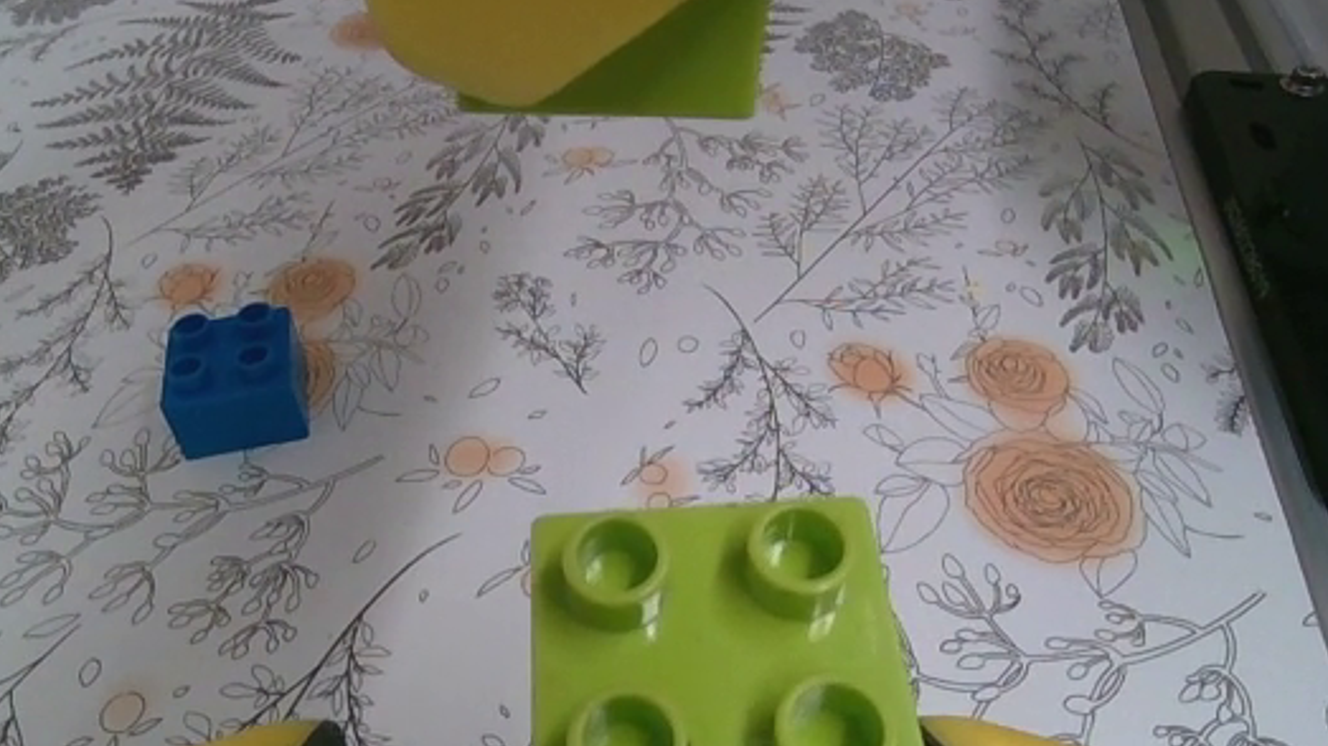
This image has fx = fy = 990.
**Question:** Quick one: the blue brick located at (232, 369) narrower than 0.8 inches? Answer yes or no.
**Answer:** No.

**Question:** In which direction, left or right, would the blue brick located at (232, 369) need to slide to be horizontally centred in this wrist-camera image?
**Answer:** Right.

